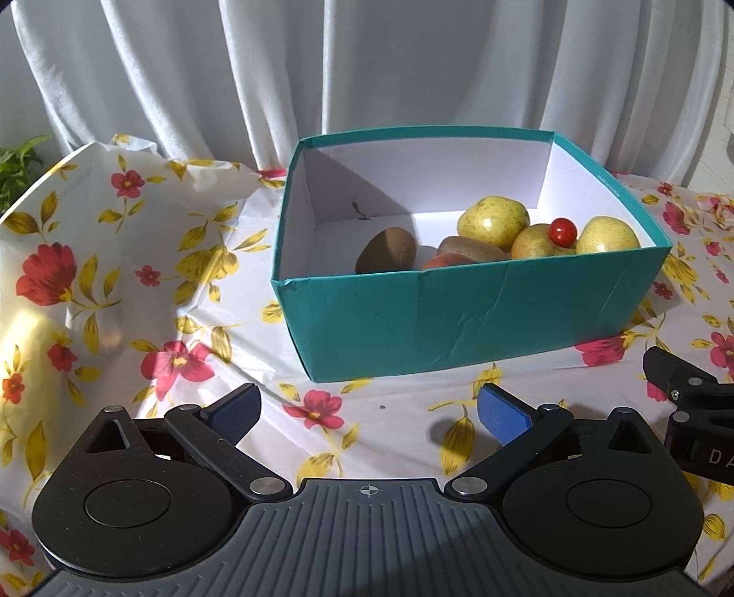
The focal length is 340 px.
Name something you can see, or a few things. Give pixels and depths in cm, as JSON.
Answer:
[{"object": "teal box", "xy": [459, 312], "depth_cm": 20.1}, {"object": "flowered counter", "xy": [138, 285], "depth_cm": 30.9}, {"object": "small red cherry tomato", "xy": [563, 231], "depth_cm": 24.6}]

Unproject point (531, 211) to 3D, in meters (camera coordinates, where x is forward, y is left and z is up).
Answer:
(0.386, -0.206, 0.114)

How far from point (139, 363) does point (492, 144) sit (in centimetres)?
42.2

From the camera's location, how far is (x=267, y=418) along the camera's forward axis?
23.5cm

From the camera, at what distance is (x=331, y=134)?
30.8 cm

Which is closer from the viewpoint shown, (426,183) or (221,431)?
(221,431)

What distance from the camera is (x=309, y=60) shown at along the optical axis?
0.359 meters

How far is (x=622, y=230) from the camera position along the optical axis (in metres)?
0.201

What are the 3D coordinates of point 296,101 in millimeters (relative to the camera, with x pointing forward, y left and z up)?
(399, 96, 271)

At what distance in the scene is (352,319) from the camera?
0.197m

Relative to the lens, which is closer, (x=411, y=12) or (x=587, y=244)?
(x=587, y=244)

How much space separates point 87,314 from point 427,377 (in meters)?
0.337

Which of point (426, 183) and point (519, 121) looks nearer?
point (426, 183)

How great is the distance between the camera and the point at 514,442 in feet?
0.249

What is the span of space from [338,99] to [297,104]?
0.190 feet

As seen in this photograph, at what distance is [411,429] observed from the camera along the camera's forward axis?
22.6 centimetres

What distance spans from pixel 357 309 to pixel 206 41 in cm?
44.2

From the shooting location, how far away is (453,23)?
0.328m
